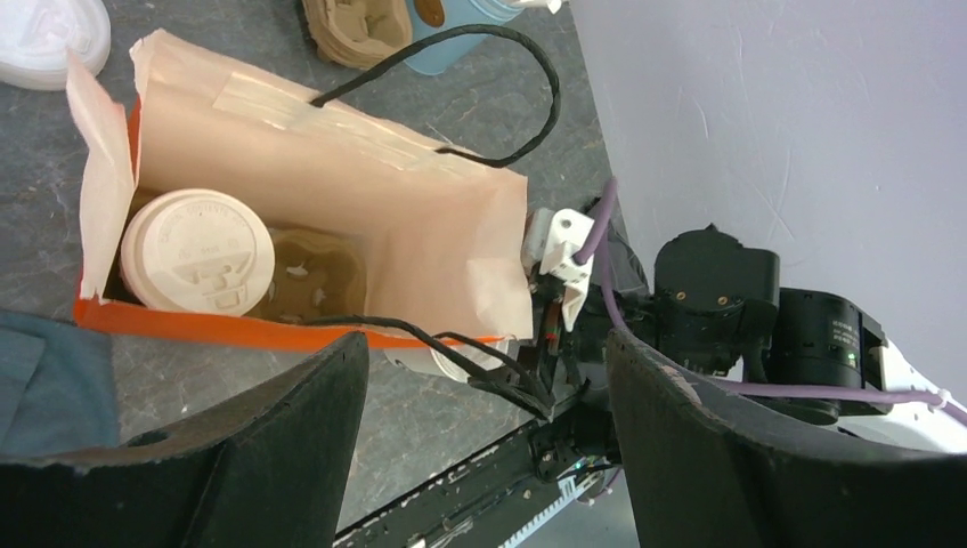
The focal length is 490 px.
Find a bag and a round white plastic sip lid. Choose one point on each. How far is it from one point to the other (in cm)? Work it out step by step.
Bag: pixel (333, 171), depth ≈ 33.0 cm
Round white plastic sip lid: pixel (196, 244), depth ≈ 31.4 cm
Offset across the image ≈ 9.7 cm
Depth offset = 33.0 − 31.4 = 1.6 cm
Straight-line distance = √(offset across the image² + depth offset²) = √(9.7² + 1.6²) = 9.8 cm
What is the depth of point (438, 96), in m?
0.645
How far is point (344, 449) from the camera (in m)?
0.122
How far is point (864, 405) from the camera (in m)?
0.311
